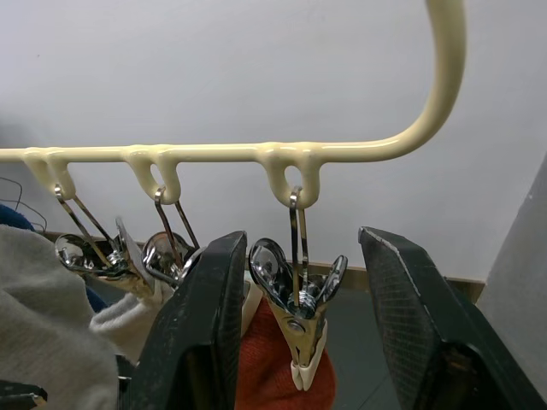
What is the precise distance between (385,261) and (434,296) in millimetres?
20

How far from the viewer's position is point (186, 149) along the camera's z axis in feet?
0.429

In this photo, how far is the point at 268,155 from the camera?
0.115 metres

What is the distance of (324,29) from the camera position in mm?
693

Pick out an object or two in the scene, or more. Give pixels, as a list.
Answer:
- metal clip (299,299)

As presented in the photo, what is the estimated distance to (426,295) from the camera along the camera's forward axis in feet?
0.217

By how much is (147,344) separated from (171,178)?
9.1cm

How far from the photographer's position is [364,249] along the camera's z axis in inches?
4.05

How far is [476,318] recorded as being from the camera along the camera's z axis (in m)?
0.063

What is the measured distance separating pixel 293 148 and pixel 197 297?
0.063 m

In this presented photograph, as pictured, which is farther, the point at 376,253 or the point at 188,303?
the point at 376,253

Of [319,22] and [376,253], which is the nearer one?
[376,253]

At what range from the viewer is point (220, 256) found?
81 mm

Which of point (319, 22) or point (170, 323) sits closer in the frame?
point (170, 323)

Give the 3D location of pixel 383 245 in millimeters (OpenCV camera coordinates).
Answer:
(29, 10, 87)

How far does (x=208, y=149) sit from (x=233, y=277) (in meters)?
0.064

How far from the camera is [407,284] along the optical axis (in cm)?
7.1

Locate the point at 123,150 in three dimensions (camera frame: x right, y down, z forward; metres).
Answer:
(-0.063, -0.023, 0.141)
